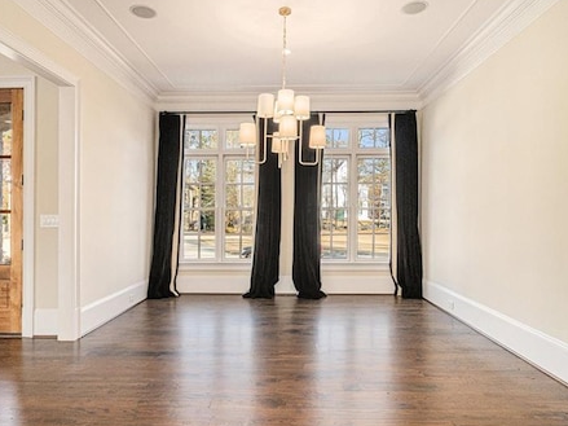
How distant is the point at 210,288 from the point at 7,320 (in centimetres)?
275

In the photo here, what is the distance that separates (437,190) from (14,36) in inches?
193

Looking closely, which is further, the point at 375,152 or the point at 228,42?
the point at 375,152

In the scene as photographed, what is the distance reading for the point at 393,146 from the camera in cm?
605

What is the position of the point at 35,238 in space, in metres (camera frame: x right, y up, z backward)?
(-2.46, -0.25, -3.93)

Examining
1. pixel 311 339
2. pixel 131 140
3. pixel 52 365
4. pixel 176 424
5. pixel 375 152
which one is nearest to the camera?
pixel 176 424

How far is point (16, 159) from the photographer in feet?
13.0

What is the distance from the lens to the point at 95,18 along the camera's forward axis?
11.8ft

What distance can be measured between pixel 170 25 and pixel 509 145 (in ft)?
11.0

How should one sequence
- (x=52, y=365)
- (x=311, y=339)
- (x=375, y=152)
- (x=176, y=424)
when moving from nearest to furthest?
(x=176, y=424) < (x=52, y=365) < (x=311, y=339) < (x=375, y=152)

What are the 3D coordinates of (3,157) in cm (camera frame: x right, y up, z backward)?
(-283, 56, -397)

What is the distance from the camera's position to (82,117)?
13.0 ft

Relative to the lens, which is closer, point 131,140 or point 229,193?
point 131,140

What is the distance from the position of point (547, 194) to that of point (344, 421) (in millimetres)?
2274

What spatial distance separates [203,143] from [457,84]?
3686 millimetres

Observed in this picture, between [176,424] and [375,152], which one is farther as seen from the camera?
[375,152]

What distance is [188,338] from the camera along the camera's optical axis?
157 inches

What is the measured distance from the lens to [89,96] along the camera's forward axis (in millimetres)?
4123

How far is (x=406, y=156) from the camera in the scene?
19.7 ft

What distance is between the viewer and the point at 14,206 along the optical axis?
3.96 metres

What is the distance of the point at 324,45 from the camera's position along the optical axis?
14.1 feet

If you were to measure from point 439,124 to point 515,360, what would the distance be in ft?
10.1

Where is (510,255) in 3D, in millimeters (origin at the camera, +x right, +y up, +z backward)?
(2020, -378, -3693)
